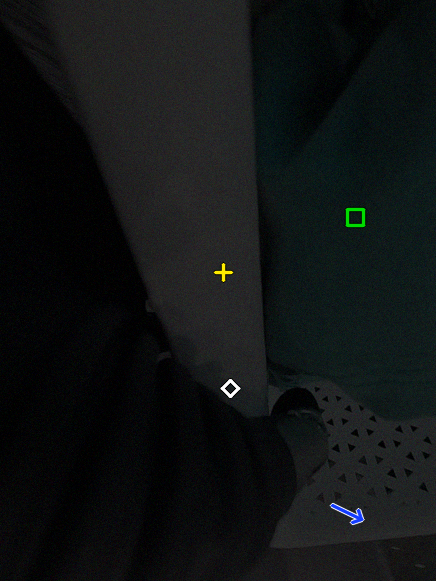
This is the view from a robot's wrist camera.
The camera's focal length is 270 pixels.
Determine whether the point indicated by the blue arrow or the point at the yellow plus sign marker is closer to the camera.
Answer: point at the yellow plus sign marker
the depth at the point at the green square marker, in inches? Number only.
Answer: 2.7
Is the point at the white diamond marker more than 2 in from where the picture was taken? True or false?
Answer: true
